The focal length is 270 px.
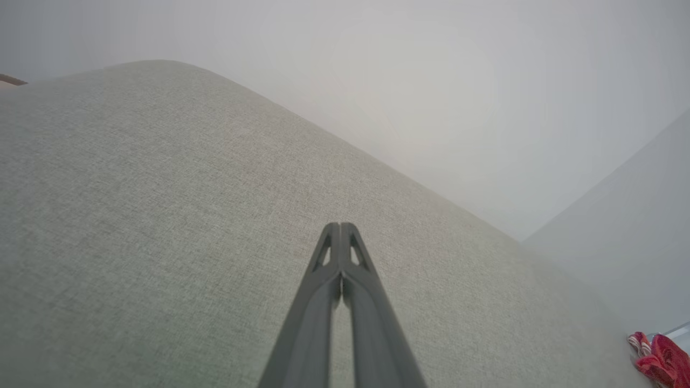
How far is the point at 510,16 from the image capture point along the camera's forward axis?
471 mm

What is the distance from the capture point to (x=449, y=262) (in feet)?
0.981

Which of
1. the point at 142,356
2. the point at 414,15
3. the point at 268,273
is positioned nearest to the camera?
the point at 142,356

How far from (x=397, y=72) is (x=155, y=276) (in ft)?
1.854

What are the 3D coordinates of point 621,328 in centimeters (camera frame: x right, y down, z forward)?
(42.9, 22.1, 37.7)

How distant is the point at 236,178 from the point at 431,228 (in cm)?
23.9

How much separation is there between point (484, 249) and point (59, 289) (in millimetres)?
413

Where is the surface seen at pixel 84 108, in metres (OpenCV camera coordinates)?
(-0.248, -0.075, 0.238)

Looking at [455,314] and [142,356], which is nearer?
[142,356]

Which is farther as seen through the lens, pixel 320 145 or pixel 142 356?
pixel 320 145

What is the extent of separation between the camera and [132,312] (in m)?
0.148

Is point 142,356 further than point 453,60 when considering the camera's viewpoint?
No

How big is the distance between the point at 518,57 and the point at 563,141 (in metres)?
0.241

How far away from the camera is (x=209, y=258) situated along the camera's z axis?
0.187m

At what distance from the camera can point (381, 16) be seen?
518mm

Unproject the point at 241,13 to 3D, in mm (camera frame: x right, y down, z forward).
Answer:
(-216, -367, 544)

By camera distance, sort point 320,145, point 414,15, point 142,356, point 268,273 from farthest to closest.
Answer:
point 414,15, point 320,145, point 268,273, point 142,356

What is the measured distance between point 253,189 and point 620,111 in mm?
756

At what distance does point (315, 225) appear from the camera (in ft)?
0.831

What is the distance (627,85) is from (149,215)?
2.666 ft

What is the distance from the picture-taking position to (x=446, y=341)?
0.224 meters

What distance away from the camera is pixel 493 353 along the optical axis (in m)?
0.236

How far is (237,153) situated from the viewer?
0.284m
